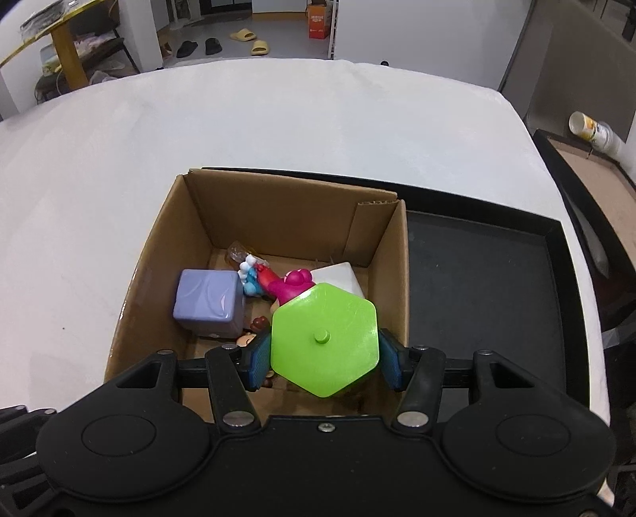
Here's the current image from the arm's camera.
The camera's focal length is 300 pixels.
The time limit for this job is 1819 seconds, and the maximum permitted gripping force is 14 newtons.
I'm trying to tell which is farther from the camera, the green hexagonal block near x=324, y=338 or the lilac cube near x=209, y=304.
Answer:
the lilac cube
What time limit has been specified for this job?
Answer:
The specified time limit is 1819 seconds.
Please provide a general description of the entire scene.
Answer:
A black gripper is positioned over a table with a white covering, on which an open cardboard box containing small colourful objects stands on a black tray. A bright green hexagonal object is situated between the blue fingertips of the gripper. In the background, footwear rests on the floor and a chair is visible at the upper left.
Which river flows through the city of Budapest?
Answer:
The Danube
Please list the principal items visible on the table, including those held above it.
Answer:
Cardboard box, green hexagonal object, purple block, small colourful toys, black tray
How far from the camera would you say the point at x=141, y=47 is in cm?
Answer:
102.1 centimetres
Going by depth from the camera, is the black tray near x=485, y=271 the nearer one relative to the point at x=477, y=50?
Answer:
yes
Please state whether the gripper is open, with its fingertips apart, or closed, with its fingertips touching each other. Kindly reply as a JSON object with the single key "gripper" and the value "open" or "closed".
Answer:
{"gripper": "open"}
